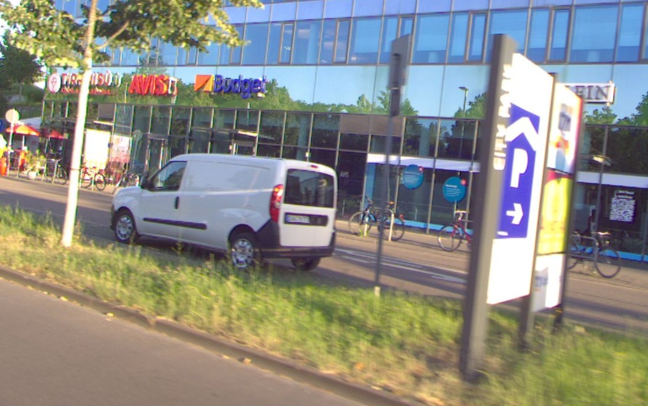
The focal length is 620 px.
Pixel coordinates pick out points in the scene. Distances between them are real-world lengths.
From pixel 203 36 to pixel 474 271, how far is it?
6.13m

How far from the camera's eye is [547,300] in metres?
6.96

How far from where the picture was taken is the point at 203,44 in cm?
945

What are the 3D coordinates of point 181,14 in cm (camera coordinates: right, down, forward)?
(-210, -270, 942)

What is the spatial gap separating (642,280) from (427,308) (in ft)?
30.4

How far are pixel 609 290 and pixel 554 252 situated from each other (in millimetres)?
6556

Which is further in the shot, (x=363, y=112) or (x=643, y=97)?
(x=363, y=112)

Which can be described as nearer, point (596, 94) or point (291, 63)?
point (596, 94)

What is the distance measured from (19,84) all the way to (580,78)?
216 ft

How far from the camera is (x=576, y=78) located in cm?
1771

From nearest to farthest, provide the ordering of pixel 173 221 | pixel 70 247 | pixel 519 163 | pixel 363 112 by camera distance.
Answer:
pixel 519 163, pixel 70 247, pixel 173 221, pixel 363 112

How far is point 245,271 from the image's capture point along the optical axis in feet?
29.6

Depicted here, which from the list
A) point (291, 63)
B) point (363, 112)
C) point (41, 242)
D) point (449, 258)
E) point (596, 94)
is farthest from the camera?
point (291, 63)

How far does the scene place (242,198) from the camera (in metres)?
10.2

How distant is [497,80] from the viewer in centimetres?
506

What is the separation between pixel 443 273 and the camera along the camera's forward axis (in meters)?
13.0

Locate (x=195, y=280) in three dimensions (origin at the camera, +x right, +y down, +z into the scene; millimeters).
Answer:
(-1531, 896, 7653)

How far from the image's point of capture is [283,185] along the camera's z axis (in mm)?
9943

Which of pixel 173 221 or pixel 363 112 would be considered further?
pixel 363 112

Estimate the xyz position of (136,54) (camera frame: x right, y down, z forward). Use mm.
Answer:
(-2830, -2178, 9721)

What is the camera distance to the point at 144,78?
1151 inches

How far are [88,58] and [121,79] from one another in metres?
22.2

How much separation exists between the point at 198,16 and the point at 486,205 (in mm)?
6031
